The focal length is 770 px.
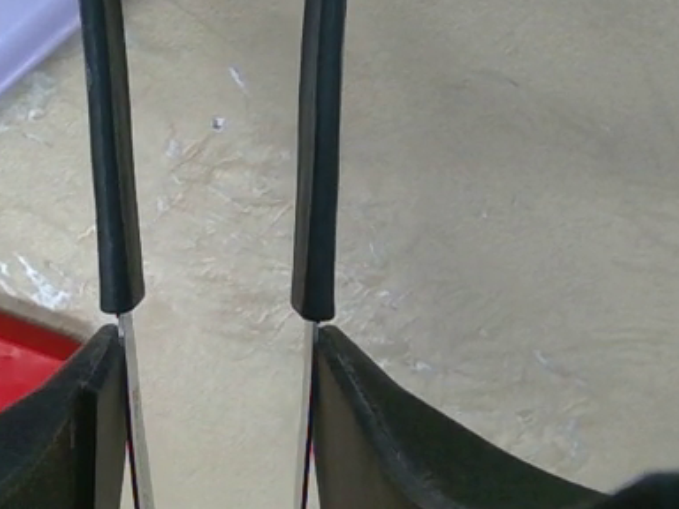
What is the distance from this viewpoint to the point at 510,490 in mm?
74

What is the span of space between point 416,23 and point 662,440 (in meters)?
0.172

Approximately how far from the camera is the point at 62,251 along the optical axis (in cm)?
21.0

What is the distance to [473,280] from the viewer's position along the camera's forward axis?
0.239 metres

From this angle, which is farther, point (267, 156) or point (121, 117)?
point (267, 156)

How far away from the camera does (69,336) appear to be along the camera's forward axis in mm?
221

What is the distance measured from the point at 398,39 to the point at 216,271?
81 millimetres

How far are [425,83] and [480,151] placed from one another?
0.085ft

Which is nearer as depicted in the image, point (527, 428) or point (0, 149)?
point (0, 149)

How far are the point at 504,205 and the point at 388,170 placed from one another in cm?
3.7

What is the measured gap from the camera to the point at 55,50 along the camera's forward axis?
187 millimetres

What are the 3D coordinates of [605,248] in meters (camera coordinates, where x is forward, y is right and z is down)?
(0.242, 0.078, -0.002)

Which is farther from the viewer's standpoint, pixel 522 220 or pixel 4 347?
pixel 522 220

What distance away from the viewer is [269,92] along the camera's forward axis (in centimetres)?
20.2

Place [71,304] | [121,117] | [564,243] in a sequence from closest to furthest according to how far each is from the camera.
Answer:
[121,117]
[71,304]
[564,243]

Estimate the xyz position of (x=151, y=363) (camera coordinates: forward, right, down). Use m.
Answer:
(0.231, -0.058, 0.033)

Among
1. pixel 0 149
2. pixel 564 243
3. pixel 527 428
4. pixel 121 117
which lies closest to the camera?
pixel 121 117

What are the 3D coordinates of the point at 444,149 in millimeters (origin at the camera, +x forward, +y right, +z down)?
(219, 28, -29)

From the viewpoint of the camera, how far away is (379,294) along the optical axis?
235 millimetres

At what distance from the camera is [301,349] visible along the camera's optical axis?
0.781 ft

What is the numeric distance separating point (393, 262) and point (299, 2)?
80 mm

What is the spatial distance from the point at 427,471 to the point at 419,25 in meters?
0.147

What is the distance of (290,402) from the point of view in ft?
0.809
